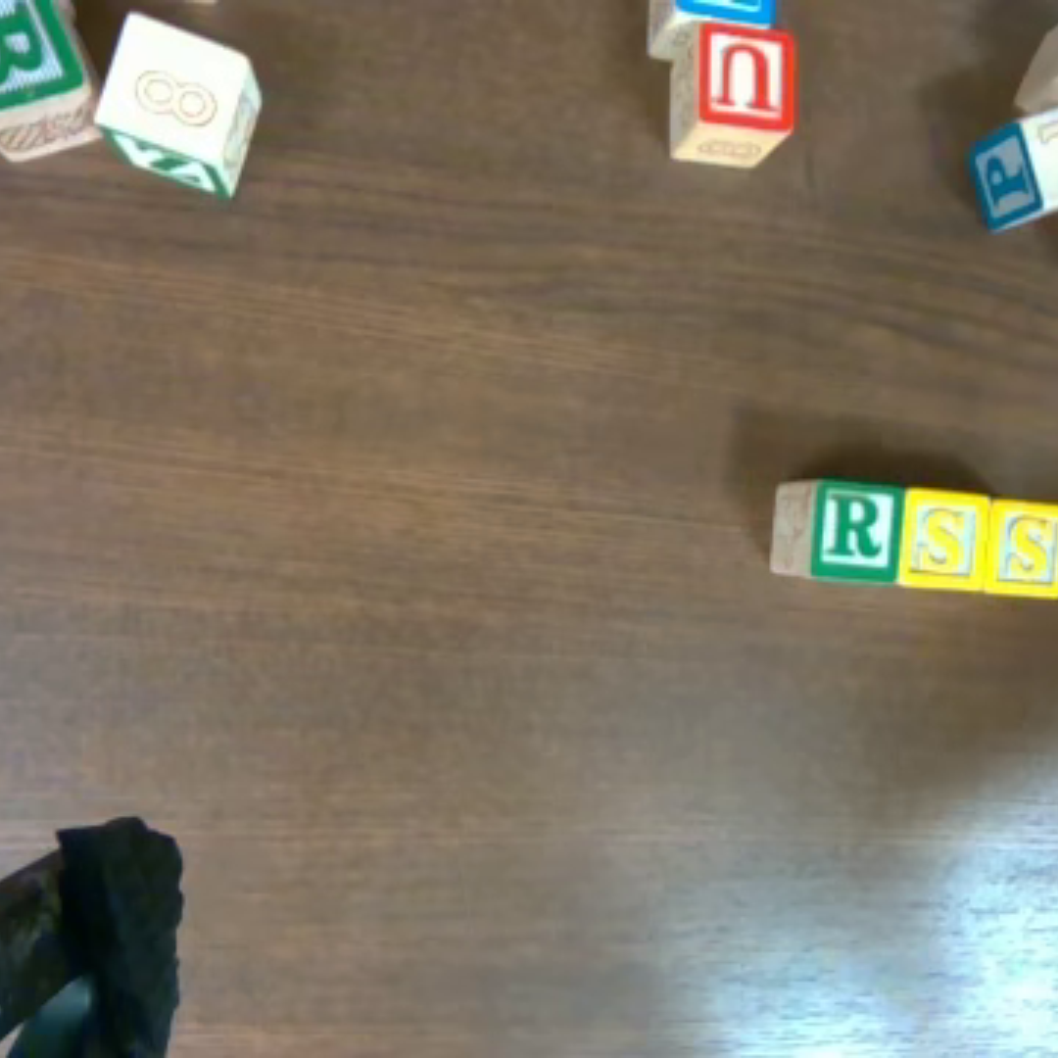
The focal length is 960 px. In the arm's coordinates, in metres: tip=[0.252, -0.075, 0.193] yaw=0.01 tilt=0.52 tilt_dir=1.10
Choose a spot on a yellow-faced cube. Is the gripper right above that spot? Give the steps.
Yellow-faced cube: pixel (944, 527)
Where the gripper would land: (475, 639)
Gap right in the image: about 0.142 m
Gap up in the image: about 0.036 m
Image right, in the arm's axes = (cos(yaw), sin(yaw)) = (cos(0.01), sin(0.01)) = (1.000, 0.010)
Image up, in the arm's axes = (-sin(yaw), cos(yaw)) = (-0.010, 1.000)
Move = gap right * image right + gap up * image up = 0.142 * (1.000, 0.010) + 0.036 * (-0.010, 1.000) = (0.142, 0.037) m
New position = tip + move = (0.252, -0.075) + (0.142, 0.037) = (0.394, -0.038) m
Length of the move = sqrt(0.142^2 + 0.037^2) = 0.147 m
Lined up (within 0.02 m)? 0.147 >= 0.02, so no
